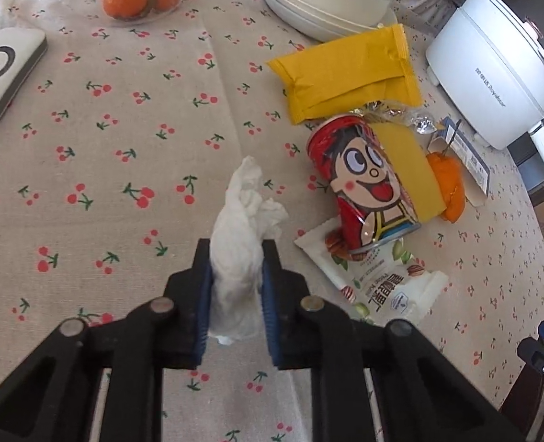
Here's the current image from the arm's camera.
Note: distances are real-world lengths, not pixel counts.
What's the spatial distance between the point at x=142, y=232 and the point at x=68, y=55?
approx 15.5 centimeters
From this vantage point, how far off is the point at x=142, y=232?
Close to 14.9 centimeters.
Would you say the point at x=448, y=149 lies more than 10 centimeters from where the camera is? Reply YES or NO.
YES
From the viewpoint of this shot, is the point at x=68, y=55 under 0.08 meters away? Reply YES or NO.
NO
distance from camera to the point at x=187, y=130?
About 18.0 centimeters.
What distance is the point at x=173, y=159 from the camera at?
Its depth is about 17.0 centimeters.
